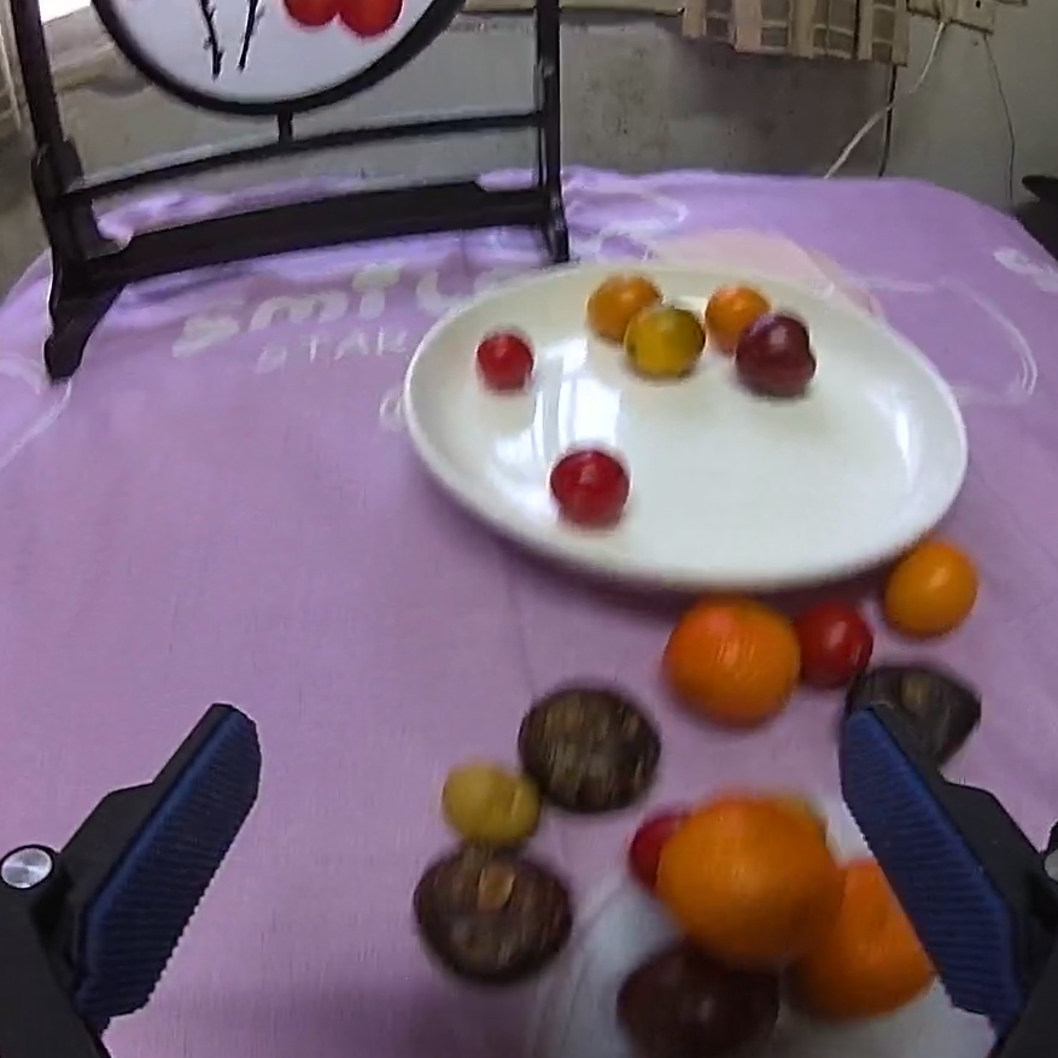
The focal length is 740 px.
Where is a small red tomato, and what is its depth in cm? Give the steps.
Pixel: (589, 481)
Endpoints: (550, 487), (629, 487)
Apparent size = 629 - 550 = 79 px
True size ≈ 3.0 cm
Depth = focal length · true size / apparent size = 740 · 3.0 / 79 = 28.1 cm
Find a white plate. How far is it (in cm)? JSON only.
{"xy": [749, 492], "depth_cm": 31.1}
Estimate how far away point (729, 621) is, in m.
0.223
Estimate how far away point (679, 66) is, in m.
0.968
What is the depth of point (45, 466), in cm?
33.3
